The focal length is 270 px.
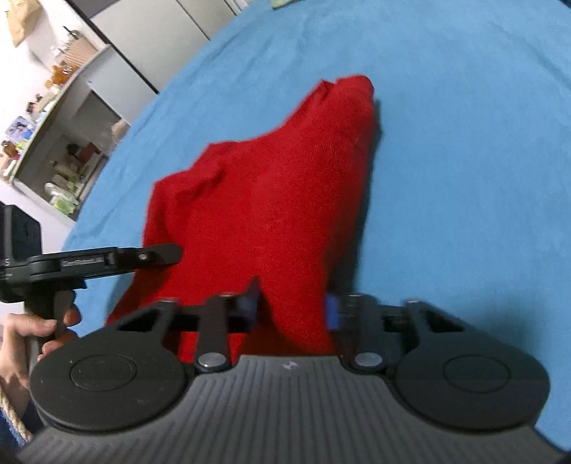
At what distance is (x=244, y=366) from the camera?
61 millimetres

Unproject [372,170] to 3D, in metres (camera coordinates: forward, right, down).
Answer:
(0.213, 0.069, -0.057)

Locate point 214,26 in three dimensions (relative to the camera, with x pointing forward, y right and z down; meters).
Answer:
(1.038, -0.414, -1.134)

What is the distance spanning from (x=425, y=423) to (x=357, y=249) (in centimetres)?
14.8

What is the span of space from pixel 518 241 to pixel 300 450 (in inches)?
6.96

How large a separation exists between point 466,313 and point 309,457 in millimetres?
134

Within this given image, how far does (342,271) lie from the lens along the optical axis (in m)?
0.180

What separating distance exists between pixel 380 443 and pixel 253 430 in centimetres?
2.5

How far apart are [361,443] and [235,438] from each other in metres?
0.024

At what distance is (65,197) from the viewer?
0.920 m

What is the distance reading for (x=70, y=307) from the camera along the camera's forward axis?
17.9 centimetres

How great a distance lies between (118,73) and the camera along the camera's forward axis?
0.917 metres

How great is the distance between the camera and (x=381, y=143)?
0.735 ft

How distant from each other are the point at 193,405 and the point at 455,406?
58 millimetres

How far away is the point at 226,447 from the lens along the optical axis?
37 mm

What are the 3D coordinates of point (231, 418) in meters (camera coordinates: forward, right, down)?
(0.045, -0.013, 0.038)

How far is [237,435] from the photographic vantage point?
41 mm

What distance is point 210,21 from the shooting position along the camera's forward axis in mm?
1017
